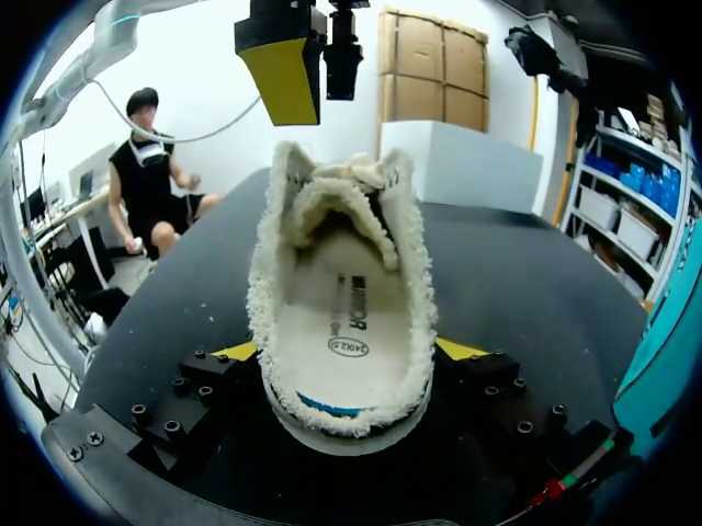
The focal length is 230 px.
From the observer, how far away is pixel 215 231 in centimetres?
25.7

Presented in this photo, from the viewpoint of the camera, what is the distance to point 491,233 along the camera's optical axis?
283mm

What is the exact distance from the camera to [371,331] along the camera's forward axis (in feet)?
0.32

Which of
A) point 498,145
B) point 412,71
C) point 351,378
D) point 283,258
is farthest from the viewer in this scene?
point 412,71

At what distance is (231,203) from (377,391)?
1.255 feet

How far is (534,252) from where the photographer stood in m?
0.24

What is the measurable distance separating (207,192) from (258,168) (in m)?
0.45

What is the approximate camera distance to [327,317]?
103mm

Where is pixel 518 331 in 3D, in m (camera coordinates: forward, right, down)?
(0.134, 0.124, 0.053)

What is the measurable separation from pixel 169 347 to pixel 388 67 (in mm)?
1596

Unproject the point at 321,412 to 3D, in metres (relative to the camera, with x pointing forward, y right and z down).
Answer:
(0.062, -0.009, 0.049)

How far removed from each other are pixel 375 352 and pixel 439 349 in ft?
0.10

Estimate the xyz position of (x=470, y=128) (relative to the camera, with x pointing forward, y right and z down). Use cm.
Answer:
(127.2, 82.5, -91.3)

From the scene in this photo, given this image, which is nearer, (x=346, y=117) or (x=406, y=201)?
(x=406, y=201)

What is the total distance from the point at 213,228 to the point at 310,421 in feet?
0.92

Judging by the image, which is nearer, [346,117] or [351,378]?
[351,378]

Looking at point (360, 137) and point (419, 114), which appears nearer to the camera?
point (419, 114)

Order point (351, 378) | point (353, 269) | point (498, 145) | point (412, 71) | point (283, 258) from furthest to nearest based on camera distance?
point (412, 71), point (498, 145), point (353, 269), point (283, 258), point (351, 378)

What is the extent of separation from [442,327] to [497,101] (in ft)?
6.04

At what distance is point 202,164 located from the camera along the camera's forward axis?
1.33 meters

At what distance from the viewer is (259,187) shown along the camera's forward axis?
1.435ft

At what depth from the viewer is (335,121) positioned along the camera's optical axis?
4.281 ft

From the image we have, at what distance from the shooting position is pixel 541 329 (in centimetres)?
13.2
